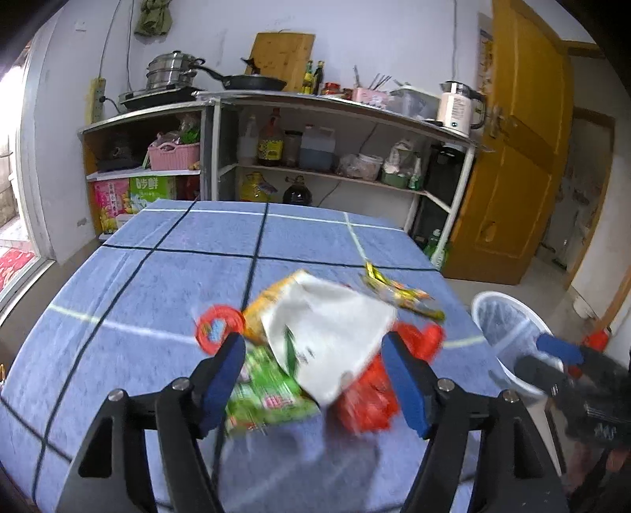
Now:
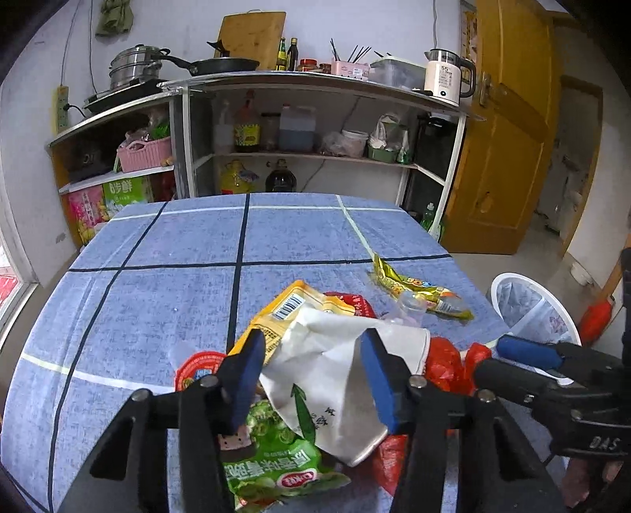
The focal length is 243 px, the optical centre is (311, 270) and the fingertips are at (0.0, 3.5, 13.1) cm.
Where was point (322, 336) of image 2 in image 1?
[313, 295]
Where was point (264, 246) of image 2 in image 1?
[277, 246]
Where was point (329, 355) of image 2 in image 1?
[316, 311]
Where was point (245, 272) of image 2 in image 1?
[259, 263]
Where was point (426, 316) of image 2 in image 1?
[406, 314]
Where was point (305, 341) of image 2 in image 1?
[300, 298]
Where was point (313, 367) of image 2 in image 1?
[302, 317]
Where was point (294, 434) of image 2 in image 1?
[282, 372]
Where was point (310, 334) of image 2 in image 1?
[303, 292]
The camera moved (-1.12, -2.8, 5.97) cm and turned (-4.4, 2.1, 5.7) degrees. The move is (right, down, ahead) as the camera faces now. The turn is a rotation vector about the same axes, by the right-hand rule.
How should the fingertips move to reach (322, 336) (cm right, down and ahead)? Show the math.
In image 1: (313, 295)
Lens distortion: small
Without the rotation = (313, 295) rotated by (4.4, -2.1, -5.7) degrees = (306, 276)
Disparity in y = 276 - 336 = -60 px
Pixels from centre = 276 - 270 = 6 px
Depth = (focal length * move down - pixels from centre * move ahead) / disparity = (243 * (-2.8) - 6 * 5.97) / (-60) = (-680.4 - 35.82) / (-60) = -716.22 / (-60) = 11.9 cm
Right of the camera = (x - centre x) * depth / focal length = (322 - 311) * 11.9 / 243 = 0.5 cm
Down from the camera = (y - centre y) * depth / focal length = (336 - 270) * 11.9 / 243 = 3.2 cm
Offset = (right, down, depth) - fingertips = (0.5, 3.2, 11.9) - (0.0, 3.5, 13.1) = (0.5, -0.3, -1.2) cm
Between the fingers? yes
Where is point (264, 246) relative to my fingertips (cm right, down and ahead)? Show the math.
In image 1: (277, 246)
Lens distortion: small
Without the rotation = (277, 246) rotated by (4.4, -2.1, -5.7) degrees = (264, 231)
Disparity in y = 231 - 246 = -15 px
Pixels from centre = 231 - 270 = -39 px
Depth = (focal length * move down - pixels from centre * move ahead) / disparity = (243 * (-2.8) - (-39) * 5.97) / (-15) = (-680.4 - (-232.83)) / (-15) = -447.57 / (-15) = 29.8 cm
Right of the camera ≈ -6.0 cm
Down from the camera ≈ -3.1 cm
Offset = (right, down, depth) - fingertips = (-6.0, -3.1, 29.8) - (0.0, 3.5, 13.1) = (-6.0, -6.6, 16.7) cm
Between the fingers? no
